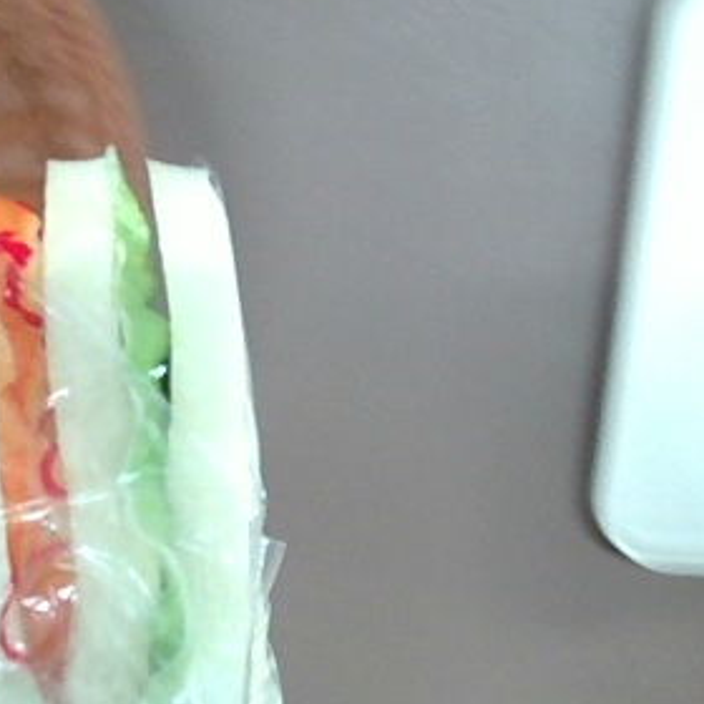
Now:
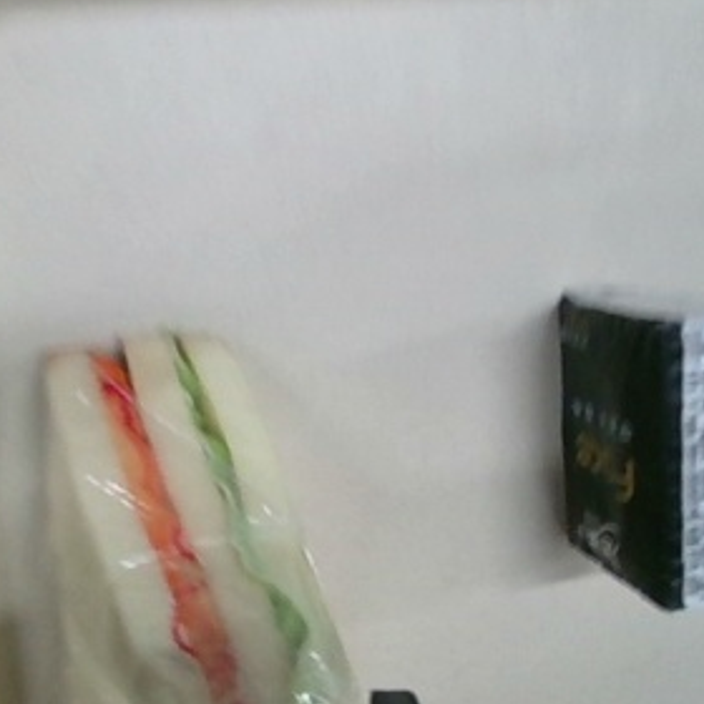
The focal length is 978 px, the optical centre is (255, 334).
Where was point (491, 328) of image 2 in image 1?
out of view
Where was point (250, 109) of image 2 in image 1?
out of view
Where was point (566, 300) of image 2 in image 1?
out of view
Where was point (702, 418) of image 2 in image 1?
out of view
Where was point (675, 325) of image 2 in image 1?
out of view
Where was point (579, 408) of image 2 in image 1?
out of view
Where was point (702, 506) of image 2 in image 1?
out of view
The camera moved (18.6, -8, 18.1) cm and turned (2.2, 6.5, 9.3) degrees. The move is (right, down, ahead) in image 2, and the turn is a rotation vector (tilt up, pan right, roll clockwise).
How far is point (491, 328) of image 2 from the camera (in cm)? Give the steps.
Match in image 1: out of view, so can't triangulate
Depth by eye ≈ 27.3 cm
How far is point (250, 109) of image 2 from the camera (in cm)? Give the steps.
Match in image 1: out of view, so can't triangulate
Depth by eye ≈ 25.5 cm
